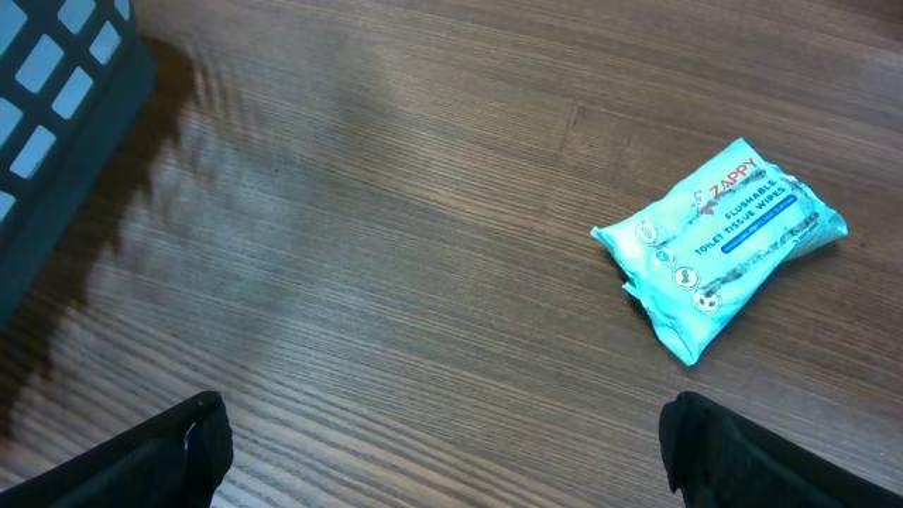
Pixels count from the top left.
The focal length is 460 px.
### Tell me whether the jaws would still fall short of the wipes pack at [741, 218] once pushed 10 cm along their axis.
yes

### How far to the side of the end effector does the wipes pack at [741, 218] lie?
right: 155 mm

